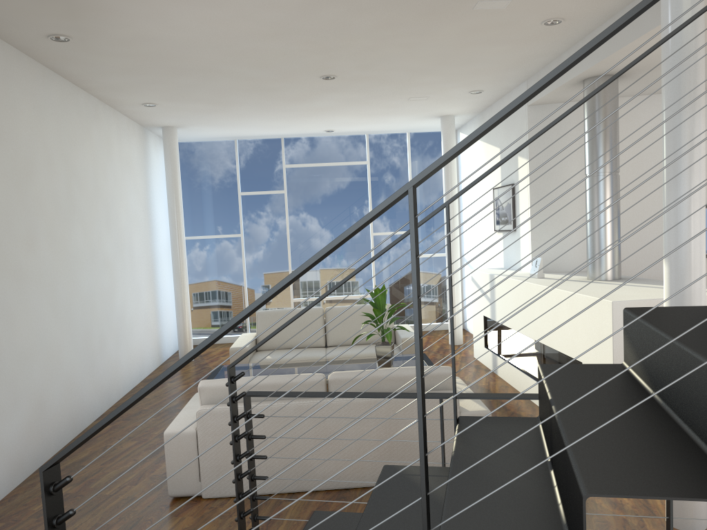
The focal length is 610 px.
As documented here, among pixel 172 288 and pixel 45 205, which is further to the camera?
pixel 172 288

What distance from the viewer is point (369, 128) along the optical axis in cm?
690

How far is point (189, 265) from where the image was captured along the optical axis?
7.31m

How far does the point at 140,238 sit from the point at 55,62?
7.22 feet

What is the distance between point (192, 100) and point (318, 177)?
2467 mm

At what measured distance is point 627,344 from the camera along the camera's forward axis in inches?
68.8

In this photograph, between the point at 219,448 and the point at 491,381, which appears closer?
the point at 219,448

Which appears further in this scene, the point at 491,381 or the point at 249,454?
the point at 491,381

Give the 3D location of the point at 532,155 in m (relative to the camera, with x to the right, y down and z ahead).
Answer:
(1.46, -1.02, 4.98)

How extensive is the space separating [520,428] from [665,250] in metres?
1.12

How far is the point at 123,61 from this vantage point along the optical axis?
386 centimetres

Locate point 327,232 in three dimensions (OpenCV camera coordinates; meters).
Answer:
(-0.31, -0.59, 7.39)

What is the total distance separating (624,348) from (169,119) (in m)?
5.02

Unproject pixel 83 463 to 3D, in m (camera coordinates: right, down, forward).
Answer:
(-1.57, 1.06, 3.55)

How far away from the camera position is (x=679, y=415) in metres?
1.28

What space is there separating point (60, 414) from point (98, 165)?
6.48 feet

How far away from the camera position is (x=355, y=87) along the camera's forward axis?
4882mm

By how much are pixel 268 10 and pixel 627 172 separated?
3.16 metres

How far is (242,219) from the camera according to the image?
288 inches

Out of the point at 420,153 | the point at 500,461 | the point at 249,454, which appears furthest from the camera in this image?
the point at 420,153

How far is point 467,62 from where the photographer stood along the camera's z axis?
4309 mm

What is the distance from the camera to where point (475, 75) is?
4.70 metres

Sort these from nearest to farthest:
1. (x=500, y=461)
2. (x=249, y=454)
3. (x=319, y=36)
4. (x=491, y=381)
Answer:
(x=500, y=461), (x=249, y=454), (x=319, y=36), (x=491, y=381)
